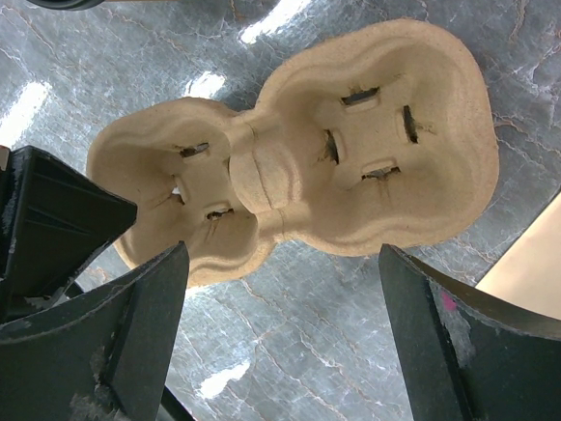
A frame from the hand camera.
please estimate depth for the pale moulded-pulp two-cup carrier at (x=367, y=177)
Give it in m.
The estimated depth of the pale moulded-pulp two-cup carrier at (x=367, y=177) from the camera is 0.226 m.
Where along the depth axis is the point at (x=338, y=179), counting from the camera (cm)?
Relative to the camera, the point at (x=338, y=179) sits at a depth of 22.7 cm.
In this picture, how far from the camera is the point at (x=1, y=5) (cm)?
The point at (x=1, y=5) lies at roughly 28.1 cm from the camera.
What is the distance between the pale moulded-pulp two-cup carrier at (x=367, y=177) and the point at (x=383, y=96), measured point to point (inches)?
Measured in 3D, the distance from the pale moulded-pulp two-cup carrier at (x=367, y=177) to the point at (x=383, y=96) is 1.9 in.
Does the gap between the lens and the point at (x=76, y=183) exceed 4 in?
yep
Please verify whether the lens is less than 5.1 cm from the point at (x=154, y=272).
nope
